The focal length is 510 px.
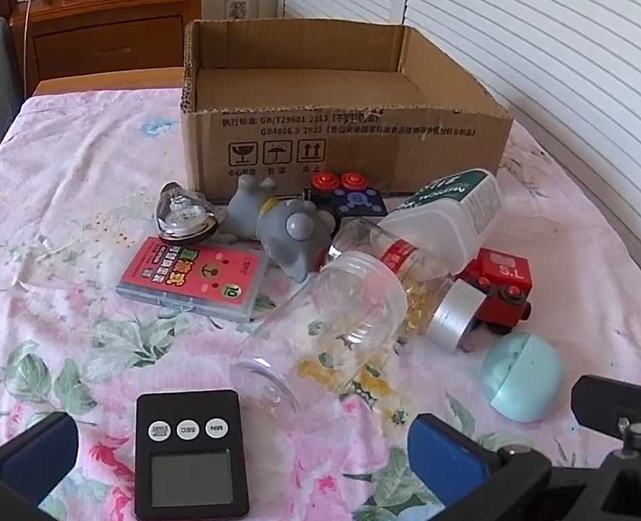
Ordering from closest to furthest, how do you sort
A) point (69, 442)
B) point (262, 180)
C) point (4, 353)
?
point (69, 442)
point (4, 353)
point (262, 180)

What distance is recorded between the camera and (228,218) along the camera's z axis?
1.064 feet

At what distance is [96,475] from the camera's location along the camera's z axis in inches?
8.24

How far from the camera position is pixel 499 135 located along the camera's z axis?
0.38 m

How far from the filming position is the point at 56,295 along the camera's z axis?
289mm

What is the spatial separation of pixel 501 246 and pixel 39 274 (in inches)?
13.18

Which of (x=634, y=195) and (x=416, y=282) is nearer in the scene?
(x=416, y=282)

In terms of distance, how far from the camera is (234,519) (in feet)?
0.67

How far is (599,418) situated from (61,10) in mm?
1263

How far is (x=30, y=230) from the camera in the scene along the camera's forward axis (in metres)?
0.33

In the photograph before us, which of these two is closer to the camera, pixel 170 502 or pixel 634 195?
pixel 170 502

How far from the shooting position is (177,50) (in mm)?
1189

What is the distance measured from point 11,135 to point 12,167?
66mm

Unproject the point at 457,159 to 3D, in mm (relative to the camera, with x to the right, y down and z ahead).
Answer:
(110, -80, 388)

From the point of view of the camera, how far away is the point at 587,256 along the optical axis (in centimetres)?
37.7

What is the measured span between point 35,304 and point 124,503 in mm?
149

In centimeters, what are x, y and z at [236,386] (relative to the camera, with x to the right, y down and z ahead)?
(-4.4, 6.7, 26.0)

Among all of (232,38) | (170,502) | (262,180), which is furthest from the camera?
(232,38)

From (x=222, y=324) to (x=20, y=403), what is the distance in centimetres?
12.6

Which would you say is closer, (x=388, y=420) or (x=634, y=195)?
(x=388, y=420)

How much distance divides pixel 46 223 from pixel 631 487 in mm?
374

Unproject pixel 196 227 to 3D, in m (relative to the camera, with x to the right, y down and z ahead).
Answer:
(-0.077, -0.021, 0.309)

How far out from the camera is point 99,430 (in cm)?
22.7
